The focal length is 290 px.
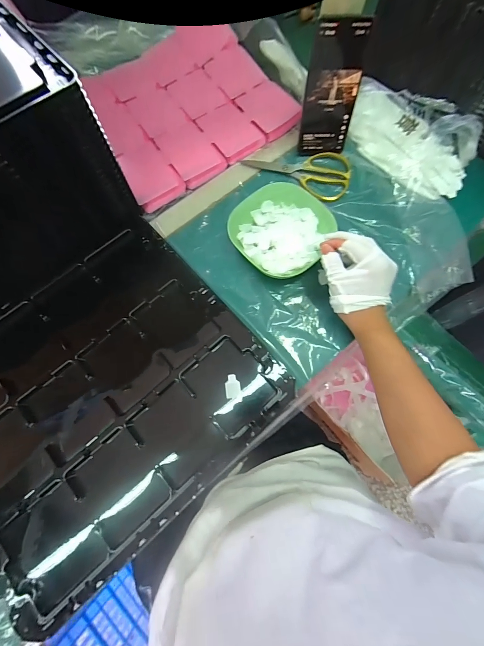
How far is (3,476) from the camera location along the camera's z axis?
61.9cm

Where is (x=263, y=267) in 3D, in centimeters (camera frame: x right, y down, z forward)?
(3.2, -8.1, 42.0)

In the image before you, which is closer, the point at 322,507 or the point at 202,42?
the point at 322,507

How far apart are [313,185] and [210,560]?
0.542 metres

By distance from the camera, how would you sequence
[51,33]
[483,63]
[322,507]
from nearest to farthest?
[322,507] → [483,63] → [51,33]

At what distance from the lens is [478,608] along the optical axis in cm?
17.0

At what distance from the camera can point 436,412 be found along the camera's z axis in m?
0.345

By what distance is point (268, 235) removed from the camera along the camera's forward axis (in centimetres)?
44.1

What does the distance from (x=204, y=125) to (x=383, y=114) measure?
0.976 feet

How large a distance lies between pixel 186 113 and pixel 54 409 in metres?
0.641

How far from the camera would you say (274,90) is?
0.523 m

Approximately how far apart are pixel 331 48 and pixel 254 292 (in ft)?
1.119

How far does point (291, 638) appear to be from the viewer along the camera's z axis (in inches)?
8.24

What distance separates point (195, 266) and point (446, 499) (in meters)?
0.393

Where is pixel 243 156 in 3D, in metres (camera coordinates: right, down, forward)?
(0.003, -0.284, 0.496)

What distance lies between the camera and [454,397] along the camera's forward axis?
799 millimetres

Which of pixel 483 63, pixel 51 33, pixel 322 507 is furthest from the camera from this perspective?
pixel 51 33

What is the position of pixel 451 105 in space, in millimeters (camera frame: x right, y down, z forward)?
(347, -359, 479)

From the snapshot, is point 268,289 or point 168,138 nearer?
point 268,289

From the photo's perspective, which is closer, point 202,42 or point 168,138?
point 168,138

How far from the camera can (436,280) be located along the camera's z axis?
0.450m

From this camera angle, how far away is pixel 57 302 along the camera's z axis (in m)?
0.400

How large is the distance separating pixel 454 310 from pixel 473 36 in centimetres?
60.4
